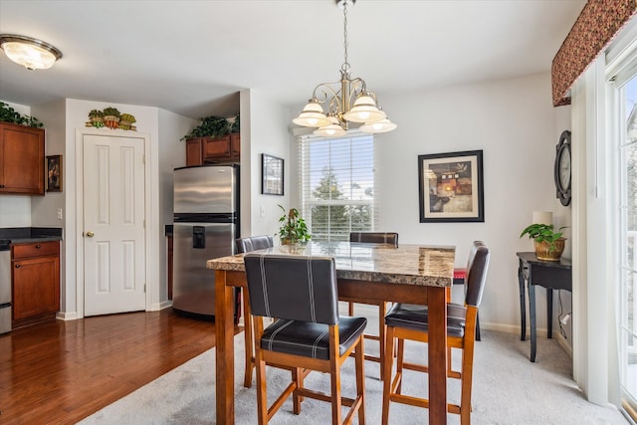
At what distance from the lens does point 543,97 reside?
10.3 ft

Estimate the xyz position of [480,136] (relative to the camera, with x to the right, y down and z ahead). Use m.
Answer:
(1.60, -0.75, 3.37)

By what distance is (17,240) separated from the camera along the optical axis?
11.5 ft

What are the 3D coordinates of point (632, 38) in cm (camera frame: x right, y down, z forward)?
(163, -91, 177)

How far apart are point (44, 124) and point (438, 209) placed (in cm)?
456

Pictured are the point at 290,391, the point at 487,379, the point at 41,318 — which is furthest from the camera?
the point at 41,318

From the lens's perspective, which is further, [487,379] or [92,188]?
[92,188]

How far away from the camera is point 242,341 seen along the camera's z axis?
307 centimetres

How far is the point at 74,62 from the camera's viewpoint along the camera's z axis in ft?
9.46

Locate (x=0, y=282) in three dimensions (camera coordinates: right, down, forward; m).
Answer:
(-3.12, 0.68, 3.35)

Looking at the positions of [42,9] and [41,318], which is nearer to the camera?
[42,9]

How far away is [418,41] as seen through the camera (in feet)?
8.46

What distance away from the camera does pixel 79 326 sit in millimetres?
3543

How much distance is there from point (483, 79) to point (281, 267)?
2.98 m

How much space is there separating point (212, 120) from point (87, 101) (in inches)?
53.9

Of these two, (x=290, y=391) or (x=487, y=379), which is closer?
(x=290, y=391)

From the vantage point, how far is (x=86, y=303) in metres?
3.86

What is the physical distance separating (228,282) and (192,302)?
7.58ft

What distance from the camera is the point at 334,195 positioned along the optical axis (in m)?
4.02

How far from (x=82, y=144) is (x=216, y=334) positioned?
3.25 m

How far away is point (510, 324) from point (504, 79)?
7.76 ft

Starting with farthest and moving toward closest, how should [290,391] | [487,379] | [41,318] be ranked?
[41,318]
[487,379]
[290,391]

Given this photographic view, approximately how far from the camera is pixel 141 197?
13.4ft
